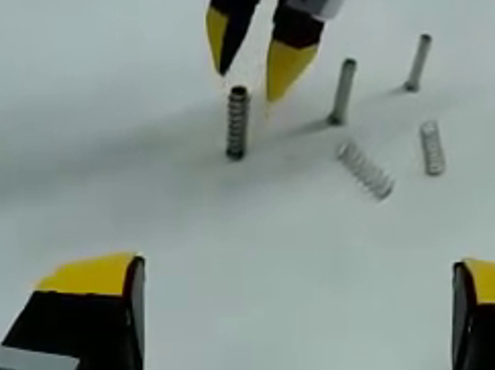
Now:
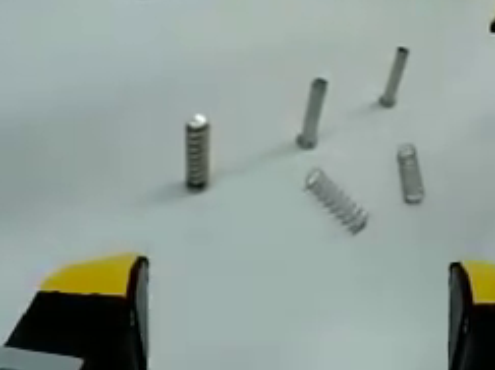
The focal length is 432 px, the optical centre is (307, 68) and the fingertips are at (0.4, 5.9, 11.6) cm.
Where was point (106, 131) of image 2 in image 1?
[147, 107]
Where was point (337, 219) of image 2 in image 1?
[364, 186]
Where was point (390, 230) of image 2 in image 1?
[413, 200]
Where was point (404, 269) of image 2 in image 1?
[425, 238]
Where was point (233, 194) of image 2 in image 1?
[268, 162]
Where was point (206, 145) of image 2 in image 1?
[247, 114]
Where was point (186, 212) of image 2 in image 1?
[223, 179]
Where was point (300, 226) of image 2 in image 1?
[329, 195]
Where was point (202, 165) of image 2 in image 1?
[242, 135]
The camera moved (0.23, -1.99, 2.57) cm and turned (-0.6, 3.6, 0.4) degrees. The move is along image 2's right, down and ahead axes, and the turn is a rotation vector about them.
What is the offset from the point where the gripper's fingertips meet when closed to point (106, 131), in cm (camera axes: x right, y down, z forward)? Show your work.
Same point in image 1: (147, 107)
Lens distortion: too large to triangulate
Estimated depth ≈ 30.9 cm
Right of the camera ≈ -15.7 cm
Down from the camera ≈ 4.9 cm
From the fingertips = (right, down, depth) − fingertips = (-15.7, 4.9, 30.9) − (0.4, 5.9, 11.6) = (-16.1, -1.0, 19.3) cm
Between the fingers? no
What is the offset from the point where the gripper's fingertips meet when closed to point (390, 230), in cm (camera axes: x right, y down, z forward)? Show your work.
Same point in image 1: (413, 200)
Lens distortion: too large to triangulate
Estimated depth ≈ 27.4 cm
Right of the camera ≈ 5.6 cm
Down from the camera ≈ 11.0 cm
From the fingertips = (right, down, depth) − fingertips = (5.6, 11.0, 27.4) − (0.4, 5.9, 11.6) = (5.2, 5.1, 15.8) cm
Between the fingers? no
